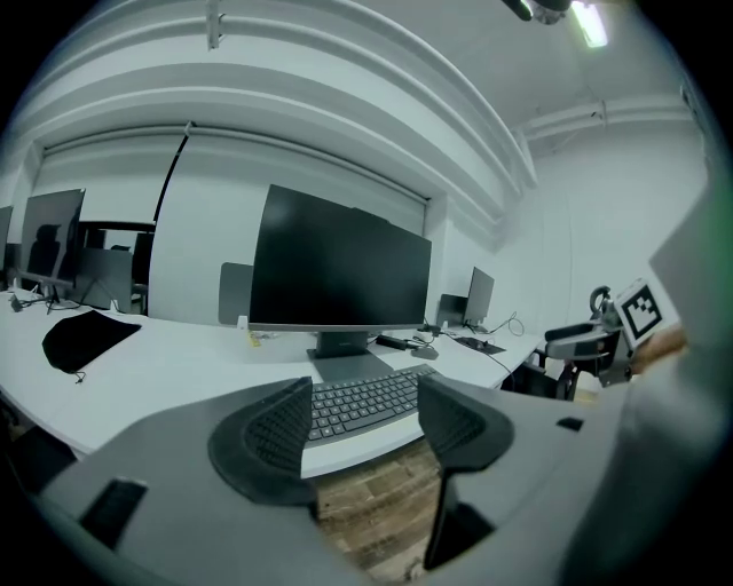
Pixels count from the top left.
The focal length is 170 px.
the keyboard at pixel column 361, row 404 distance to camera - 12 inches.
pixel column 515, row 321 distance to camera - 57 inches.
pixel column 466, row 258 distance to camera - 56 inches.
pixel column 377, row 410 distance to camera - 11 inches.
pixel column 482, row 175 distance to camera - 50 inches.
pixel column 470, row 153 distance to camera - 46 inches.
